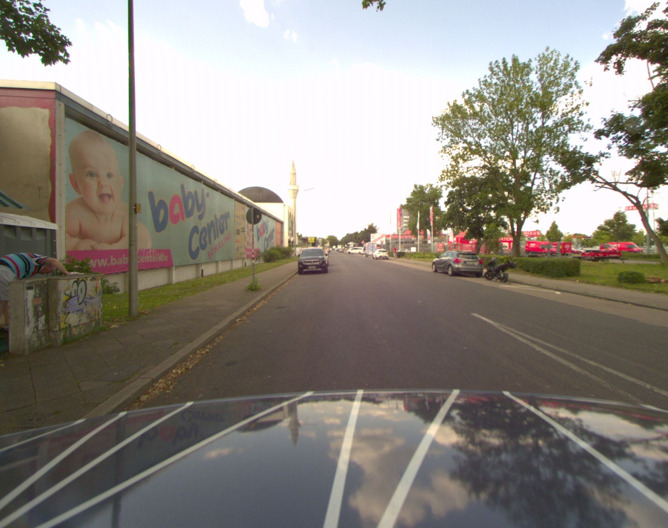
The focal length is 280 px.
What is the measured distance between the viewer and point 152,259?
1634cm

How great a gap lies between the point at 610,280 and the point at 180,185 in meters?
24.2

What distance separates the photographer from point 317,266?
1701 cm

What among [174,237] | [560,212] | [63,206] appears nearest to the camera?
[63,206]

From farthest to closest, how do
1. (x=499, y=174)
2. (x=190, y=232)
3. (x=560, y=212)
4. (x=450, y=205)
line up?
(x=450, y=205) > (x=499, y=174) > (x=560, y=212) > (x=190, y=232)

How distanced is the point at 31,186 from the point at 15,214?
705 centimetres

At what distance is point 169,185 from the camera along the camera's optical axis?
17.8m

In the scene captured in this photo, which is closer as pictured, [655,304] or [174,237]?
[655,304]

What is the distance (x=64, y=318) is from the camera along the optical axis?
4.80 m

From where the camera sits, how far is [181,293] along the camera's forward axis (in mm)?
11426

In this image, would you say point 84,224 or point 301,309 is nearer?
point 301,309

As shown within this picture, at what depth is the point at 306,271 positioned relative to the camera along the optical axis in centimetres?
1725

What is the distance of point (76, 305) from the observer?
499cm

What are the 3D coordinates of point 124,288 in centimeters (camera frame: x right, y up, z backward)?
(-417, -47, -621)

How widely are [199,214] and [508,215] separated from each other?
25912 mm

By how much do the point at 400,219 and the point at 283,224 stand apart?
27.0m

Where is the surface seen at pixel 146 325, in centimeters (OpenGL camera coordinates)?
(-384, -126, -642)

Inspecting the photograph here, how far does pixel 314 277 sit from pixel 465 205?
30525 millimetres

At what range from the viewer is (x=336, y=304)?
8361 millimetres

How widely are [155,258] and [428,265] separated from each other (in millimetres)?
20434

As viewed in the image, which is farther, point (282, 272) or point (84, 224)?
point (282, 272)

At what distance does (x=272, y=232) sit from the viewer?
4791 centimetres

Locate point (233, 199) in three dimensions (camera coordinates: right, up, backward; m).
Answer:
(-9.84, 6.56, -29.33)
